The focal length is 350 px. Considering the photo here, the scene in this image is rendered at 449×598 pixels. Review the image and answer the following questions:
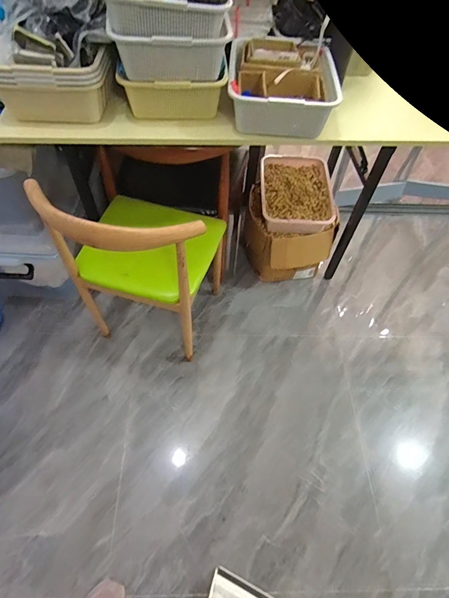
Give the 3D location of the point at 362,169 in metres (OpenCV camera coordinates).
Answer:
(0.485, -0.456, 1.231)

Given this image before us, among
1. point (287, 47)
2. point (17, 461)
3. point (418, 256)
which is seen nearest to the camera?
point (287, 47)

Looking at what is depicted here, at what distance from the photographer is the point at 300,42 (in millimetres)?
992

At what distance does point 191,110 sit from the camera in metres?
0.907

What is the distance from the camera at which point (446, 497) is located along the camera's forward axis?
1.138 meters

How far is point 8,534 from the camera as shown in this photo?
1.024 m

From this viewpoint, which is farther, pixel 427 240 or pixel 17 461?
pixel 427 240

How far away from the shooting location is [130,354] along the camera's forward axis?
1353 mm

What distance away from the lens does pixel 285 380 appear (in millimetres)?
1330

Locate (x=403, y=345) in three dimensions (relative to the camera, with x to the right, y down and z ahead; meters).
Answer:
(0.733, 0.191, 1.432)

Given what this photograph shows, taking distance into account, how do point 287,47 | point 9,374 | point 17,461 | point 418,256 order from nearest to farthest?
point 287,47 → point 17,461 → point 9,374 → point 418,256

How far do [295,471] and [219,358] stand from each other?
0.467 meters

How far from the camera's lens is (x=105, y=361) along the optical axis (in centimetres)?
133.3

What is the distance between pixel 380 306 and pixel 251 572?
1108 millimetres

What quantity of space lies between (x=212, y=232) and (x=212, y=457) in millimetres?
739

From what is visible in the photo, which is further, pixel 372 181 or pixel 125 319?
pixel 125 319

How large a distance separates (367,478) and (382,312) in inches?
26.81

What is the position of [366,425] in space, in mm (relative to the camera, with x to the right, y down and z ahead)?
(510, 456, 1258)

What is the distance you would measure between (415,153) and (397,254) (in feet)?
1.840

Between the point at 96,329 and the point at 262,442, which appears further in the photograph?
the point at 96,329

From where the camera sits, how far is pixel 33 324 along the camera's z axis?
139.9cm

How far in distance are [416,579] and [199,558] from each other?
25.10 inches

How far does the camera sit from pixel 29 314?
4.652 feet
